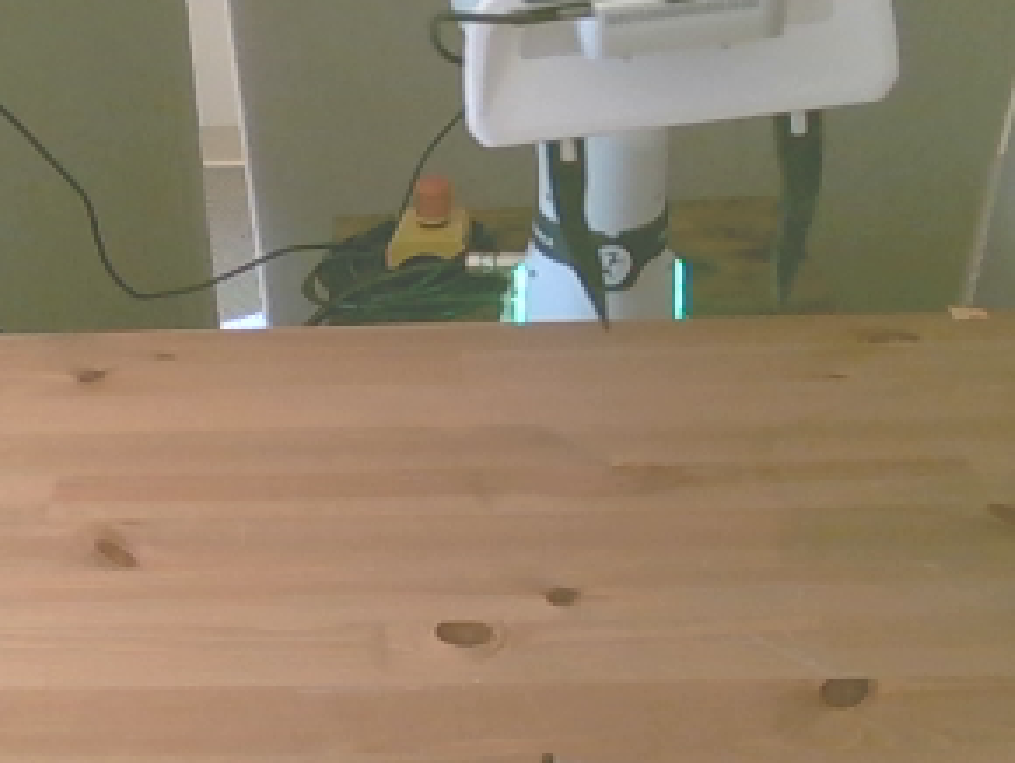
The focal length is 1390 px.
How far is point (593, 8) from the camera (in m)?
0.634
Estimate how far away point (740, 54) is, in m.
0.636
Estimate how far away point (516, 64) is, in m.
0.648
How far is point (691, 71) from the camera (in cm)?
64.1
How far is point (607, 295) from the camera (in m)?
0.695
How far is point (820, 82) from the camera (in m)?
0.637
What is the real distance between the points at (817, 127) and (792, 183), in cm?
2.8
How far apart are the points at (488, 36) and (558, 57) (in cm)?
3.5
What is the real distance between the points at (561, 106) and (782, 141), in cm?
10.6
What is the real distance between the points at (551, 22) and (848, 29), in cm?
13.4
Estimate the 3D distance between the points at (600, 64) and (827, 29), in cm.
10.3
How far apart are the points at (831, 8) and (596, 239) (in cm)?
14.9
